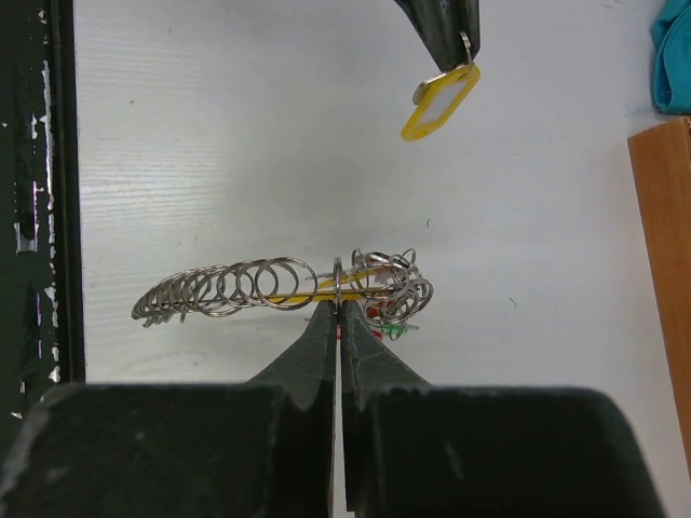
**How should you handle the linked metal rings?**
Grip one ring firmly and move slowly so the linked rings don't tangle or snag.

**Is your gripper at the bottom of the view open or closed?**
Closed, or very nearly

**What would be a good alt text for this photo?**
Dark gripper jaws by a string of metal rings on a pale surface, with a yellow tag held above.

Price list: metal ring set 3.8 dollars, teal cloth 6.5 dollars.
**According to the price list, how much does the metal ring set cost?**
The metal ring set costs 3.8 dollars.

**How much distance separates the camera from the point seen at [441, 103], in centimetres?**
About 16.4 centimeters.

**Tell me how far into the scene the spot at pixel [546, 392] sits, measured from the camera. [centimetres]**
3.4 centimeters or so.

